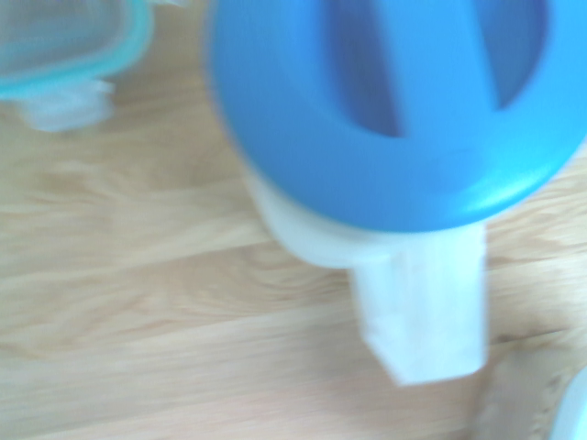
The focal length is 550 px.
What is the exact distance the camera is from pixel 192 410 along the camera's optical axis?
1.250ft

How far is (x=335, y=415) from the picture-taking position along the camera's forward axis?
37.7cm

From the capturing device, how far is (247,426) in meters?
0.378

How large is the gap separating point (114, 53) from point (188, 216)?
120 millimetres

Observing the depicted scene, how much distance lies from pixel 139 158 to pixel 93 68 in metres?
0.072

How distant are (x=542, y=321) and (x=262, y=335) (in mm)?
198

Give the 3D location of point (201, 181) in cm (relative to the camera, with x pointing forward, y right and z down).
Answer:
(40.5, -6.8, -2.5)

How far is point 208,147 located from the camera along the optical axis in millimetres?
409

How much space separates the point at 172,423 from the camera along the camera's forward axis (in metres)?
0.379

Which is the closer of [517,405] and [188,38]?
[517,405]

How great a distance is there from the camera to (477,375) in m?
0.390

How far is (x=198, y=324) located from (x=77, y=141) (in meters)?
0.160

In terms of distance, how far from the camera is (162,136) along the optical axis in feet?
1.343

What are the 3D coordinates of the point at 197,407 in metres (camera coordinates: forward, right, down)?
(0.381, -0.066, 0.131)

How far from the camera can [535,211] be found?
0.408m

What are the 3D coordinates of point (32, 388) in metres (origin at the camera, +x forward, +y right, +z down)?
(0.381, -0.178, 0.118)

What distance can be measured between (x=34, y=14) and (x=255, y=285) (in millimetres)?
237

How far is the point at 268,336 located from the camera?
390 millimetres
